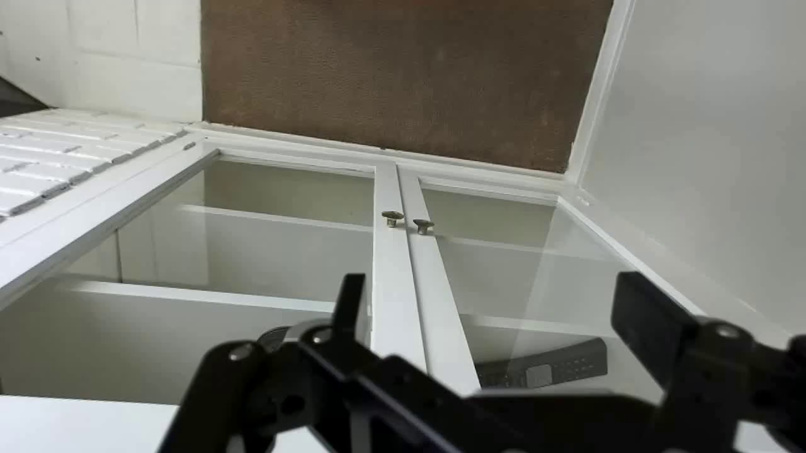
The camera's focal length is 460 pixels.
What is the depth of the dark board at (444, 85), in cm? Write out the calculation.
Real size: about 73.3 cm
Opposite edges: (203, 85), (587, 85)
Size in pixels = 587 - 203 = 384 px
Distance = focal length * real size / size in pixels = 460 * 73.3 / 384 = 87.8 cm
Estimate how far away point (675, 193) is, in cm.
62.5
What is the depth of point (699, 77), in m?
0.607
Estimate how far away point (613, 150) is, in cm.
79.5
